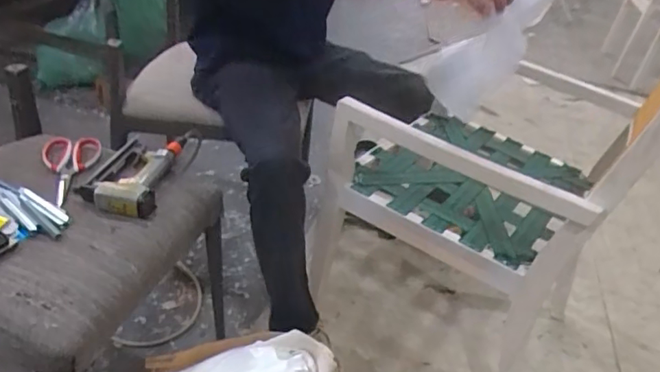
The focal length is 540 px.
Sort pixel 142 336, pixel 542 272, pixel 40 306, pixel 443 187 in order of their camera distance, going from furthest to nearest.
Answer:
pixel 142 336, pixel 443 187, pixel 542 272, pixel 40 306

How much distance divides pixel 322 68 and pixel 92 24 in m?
1.31

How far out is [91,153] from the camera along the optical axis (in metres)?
1.04

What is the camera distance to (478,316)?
1.43 meters

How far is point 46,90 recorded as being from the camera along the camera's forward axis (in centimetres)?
227.3

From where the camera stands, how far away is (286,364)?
94.8 centimetres

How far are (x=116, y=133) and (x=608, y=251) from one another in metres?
1.52

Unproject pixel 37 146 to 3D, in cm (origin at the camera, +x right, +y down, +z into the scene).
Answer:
(-55.1, -7.4, 101.0)

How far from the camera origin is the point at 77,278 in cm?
76.7

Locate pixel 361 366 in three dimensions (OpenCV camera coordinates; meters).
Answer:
(0.073, 0.421, 1.254)

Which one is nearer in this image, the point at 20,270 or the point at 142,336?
the point at 20,270

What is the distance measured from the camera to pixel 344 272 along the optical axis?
1497mm

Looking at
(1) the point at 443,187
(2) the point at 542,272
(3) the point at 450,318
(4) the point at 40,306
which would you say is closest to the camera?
(4) the point at 40,306

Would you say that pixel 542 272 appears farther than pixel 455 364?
No

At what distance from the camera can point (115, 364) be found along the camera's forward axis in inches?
47.11

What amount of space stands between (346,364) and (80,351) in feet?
2.25

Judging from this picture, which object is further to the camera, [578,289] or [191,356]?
[578,289]

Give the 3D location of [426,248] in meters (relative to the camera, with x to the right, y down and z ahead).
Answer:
(0.189, 0.122, 1.051)

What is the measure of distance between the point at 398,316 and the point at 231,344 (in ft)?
1.88

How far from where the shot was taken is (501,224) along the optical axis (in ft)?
3.45

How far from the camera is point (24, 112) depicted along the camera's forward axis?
108.8 centimetres

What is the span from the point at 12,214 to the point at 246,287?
2.230ft

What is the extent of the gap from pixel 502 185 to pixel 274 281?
516mm
